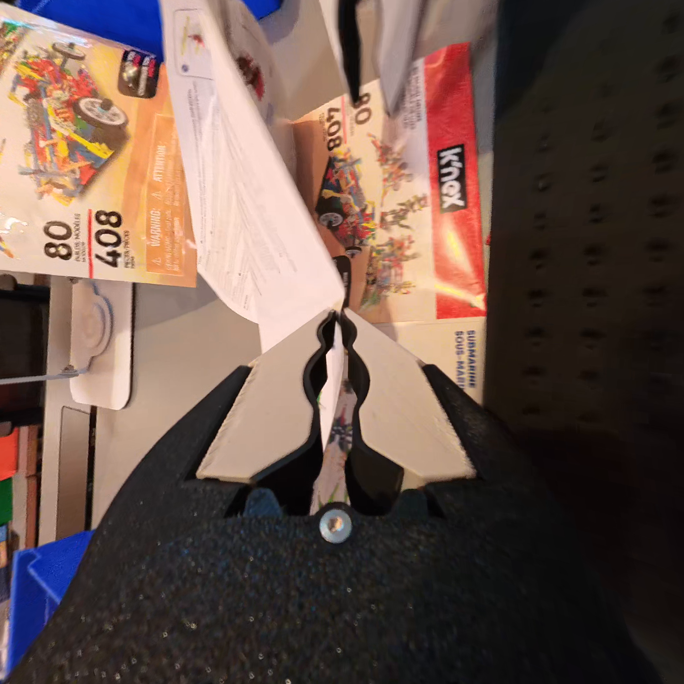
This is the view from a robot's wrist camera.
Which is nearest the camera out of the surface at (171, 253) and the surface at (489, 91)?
surface at (489, 91)

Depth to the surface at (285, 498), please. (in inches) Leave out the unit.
2.8

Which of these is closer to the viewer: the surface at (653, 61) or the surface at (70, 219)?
surface at (653, 61)

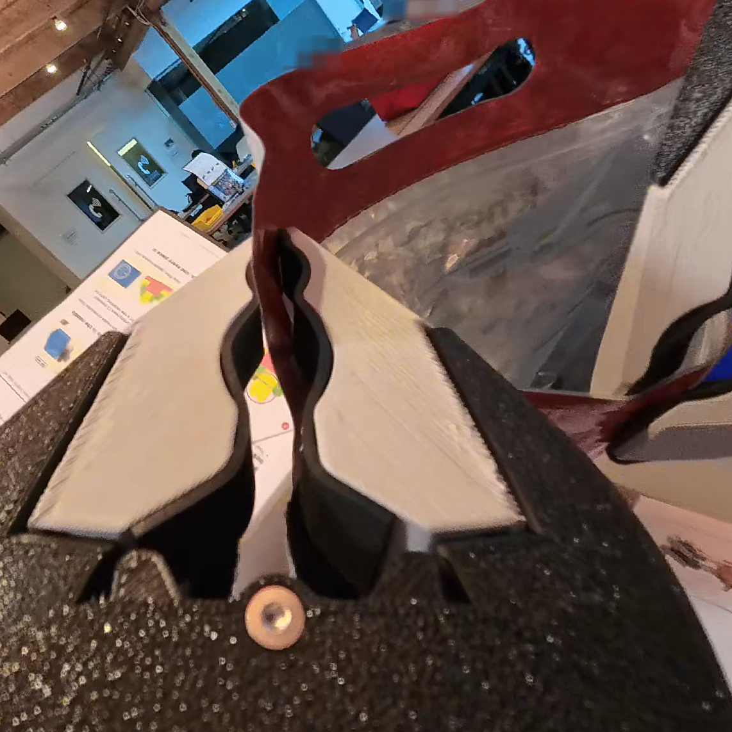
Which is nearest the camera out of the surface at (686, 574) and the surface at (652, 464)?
surface at (686, 574)

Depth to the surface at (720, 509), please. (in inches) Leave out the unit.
16.2

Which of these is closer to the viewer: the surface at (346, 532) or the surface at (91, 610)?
surface at (91, 610)

